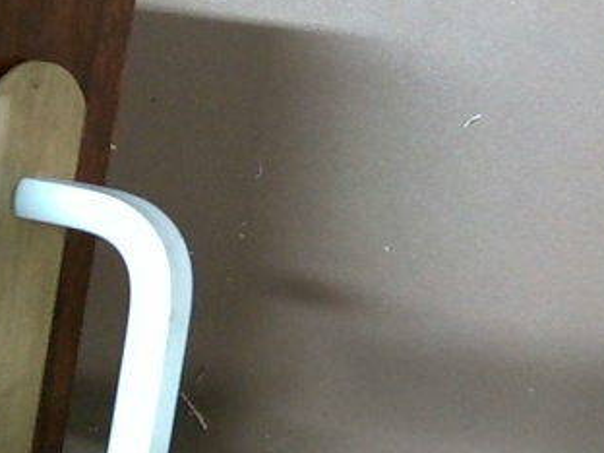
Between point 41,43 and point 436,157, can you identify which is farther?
point 436,157

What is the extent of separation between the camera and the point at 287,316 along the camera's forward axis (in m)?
0.283

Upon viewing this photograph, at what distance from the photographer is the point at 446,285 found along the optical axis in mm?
267

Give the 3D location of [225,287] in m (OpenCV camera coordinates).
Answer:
(-0.028, 0.023, 0.288)

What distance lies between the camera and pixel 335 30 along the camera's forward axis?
273 mm

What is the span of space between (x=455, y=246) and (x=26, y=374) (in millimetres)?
154

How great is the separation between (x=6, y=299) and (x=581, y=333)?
0.188m

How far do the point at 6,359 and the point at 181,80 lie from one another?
158mm

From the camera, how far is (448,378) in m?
0.268

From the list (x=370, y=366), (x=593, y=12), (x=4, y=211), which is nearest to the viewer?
(x=4, y=211)

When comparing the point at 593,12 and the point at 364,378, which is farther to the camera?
the point at 364,378

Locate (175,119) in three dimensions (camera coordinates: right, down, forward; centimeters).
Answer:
(-4.7, -4.1, 29.1)

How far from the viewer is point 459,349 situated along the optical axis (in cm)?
26.7

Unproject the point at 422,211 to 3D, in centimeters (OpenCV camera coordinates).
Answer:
(4.4, -0.5, 26.8)

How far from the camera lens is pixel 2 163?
0.474 feet

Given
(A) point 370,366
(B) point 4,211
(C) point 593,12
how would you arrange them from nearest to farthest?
(B) point 4,211, (C) point 593,12, (A) point 370,366

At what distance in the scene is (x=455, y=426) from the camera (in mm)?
268

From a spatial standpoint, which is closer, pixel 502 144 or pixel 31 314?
pixel 31 314

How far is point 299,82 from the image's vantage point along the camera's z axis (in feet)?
0.910

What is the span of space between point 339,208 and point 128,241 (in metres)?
0.146

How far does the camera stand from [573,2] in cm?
25.0

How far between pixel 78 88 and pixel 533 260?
16.3cm
